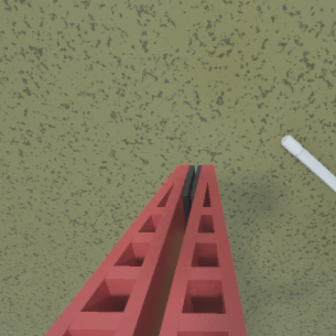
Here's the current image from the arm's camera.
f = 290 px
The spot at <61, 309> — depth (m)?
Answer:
0.307 meters
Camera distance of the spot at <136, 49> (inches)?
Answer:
5.9 inches
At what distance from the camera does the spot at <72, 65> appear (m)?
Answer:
0.163 meters
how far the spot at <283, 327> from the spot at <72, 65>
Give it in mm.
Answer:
279 millimeters
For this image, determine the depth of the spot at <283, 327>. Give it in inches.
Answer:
10.5 inches
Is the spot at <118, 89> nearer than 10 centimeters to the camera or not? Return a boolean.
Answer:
false
